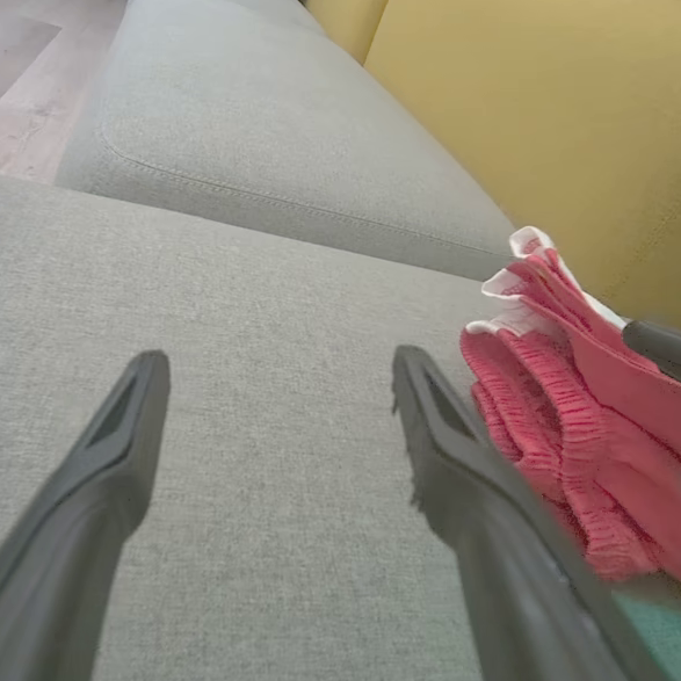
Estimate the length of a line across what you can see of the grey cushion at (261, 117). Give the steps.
Actual size ≈ 50.6 cm
Opposite edges: (100, 81), (455, 161)
Size in the image = √((455 − 100)² + (161 − 81)²) = 364 px
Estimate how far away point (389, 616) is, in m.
0.192
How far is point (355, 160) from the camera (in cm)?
66.1
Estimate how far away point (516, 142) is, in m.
0.841
